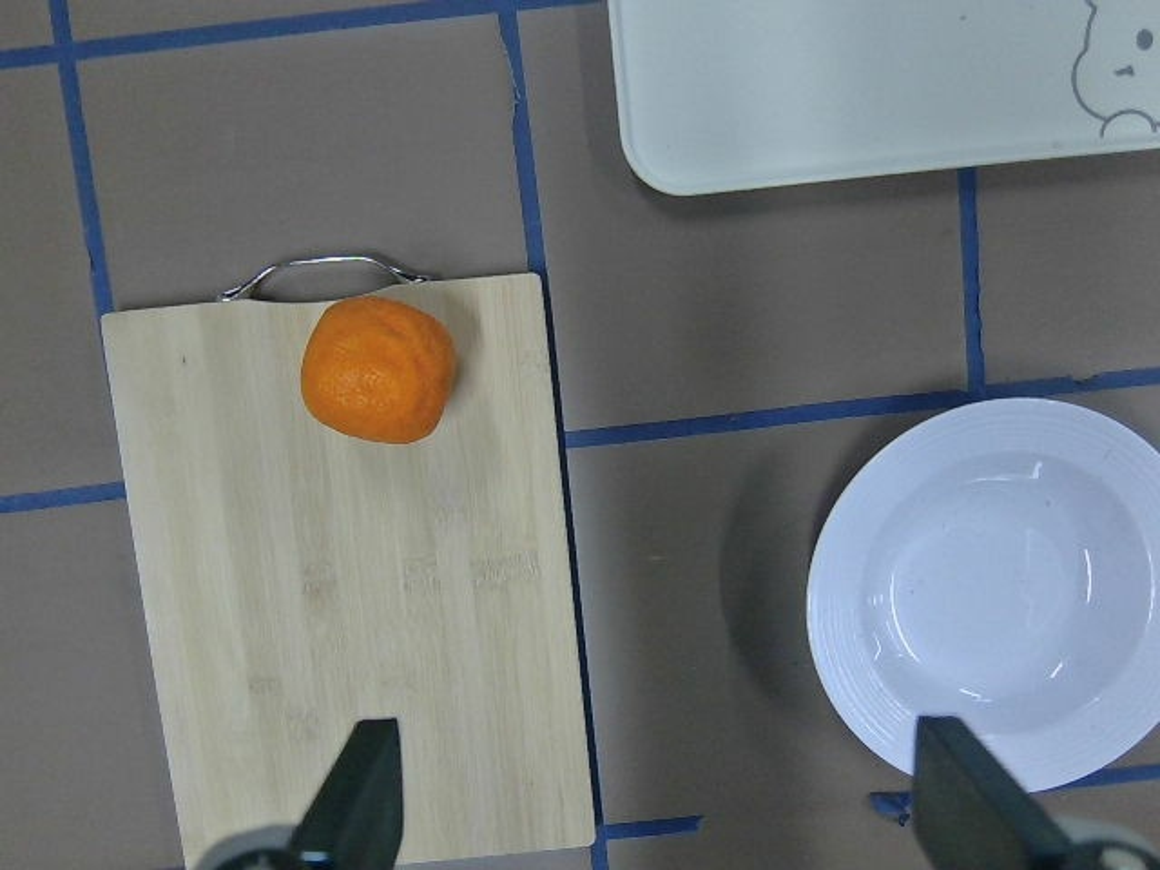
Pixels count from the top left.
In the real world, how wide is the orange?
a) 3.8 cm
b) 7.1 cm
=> b
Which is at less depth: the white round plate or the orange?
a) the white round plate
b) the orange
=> b
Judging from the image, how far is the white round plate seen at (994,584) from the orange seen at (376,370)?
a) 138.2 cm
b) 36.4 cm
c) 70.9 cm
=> b
